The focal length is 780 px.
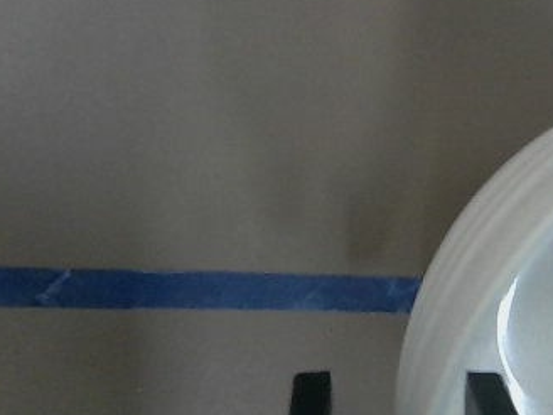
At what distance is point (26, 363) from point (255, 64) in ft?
0.30

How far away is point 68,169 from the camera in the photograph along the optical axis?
0.18 metres

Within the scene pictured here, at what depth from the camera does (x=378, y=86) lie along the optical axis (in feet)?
0.61

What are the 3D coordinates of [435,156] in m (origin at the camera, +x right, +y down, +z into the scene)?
(0.040, -0.013, 0.192)

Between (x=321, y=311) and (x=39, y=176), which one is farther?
(x=321, y=311)

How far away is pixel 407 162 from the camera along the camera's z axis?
0.630 ft

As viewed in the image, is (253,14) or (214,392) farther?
(214,392)

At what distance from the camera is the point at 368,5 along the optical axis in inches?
7.02

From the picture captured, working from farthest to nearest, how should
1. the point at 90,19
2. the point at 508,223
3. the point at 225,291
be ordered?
the point at 225,291 > the point at 90,19 > the point at 508,223

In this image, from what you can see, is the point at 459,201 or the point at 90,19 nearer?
the point at 90,19

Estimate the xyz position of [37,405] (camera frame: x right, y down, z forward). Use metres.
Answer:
(-0.058, 0.048, 0.201)

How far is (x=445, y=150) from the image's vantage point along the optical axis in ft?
0.63

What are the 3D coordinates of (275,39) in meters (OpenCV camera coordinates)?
(0.000, -0.039, 0.178)

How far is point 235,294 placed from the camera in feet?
0.65

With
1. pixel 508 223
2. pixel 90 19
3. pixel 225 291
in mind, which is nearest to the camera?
pixel 508 223

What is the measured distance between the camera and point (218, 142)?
0.18 m

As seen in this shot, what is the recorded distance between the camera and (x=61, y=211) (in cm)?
18.5

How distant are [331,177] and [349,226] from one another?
1.4 cm

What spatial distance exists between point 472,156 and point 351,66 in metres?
0.04

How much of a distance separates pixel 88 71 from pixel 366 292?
87 mm

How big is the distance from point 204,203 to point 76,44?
1.83 inches

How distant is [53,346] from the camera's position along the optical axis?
196 millimetres
